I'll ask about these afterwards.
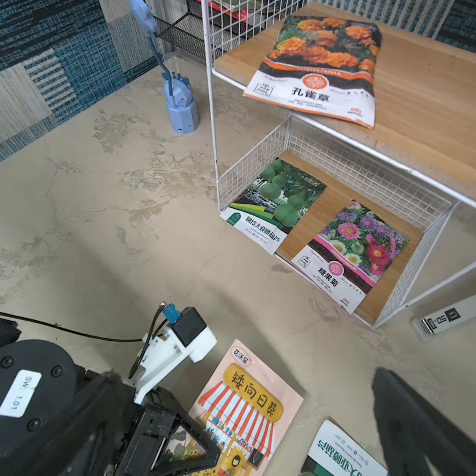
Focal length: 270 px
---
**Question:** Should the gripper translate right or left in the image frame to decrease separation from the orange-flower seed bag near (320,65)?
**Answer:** Right

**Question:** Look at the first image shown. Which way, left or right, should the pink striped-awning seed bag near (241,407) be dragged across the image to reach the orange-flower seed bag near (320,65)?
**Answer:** Right

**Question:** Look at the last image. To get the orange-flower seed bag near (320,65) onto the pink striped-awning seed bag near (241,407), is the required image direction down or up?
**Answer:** Down

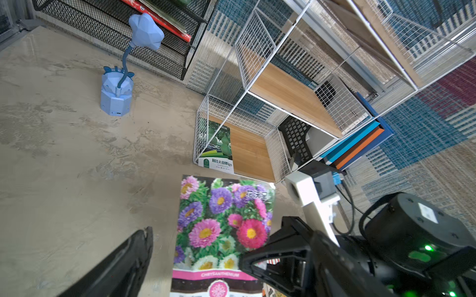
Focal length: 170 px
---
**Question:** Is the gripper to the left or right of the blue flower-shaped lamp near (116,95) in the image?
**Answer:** Right

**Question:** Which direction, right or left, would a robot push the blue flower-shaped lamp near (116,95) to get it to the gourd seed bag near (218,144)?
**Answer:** Right

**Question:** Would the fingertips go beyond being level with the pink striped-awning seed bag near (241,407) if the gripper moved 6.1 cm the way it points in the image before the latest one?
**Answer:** Nope

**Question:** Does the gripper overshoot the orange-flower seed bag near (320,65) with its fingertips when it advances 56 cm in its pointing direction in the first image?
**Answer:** Yep

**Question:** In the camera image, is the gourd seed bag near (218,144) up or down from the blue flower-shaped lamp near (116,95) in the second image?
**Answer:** Down

